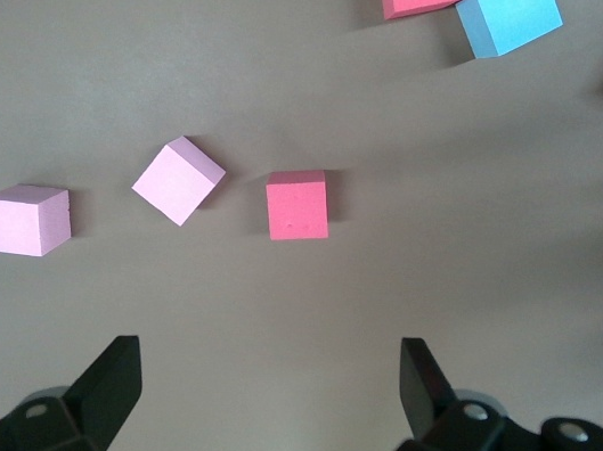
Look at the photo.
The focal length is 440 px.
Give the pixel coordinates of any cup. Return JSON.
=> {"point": null}
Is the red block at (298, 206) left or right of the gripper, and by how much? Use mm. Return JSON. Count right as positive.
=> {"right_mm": 10}
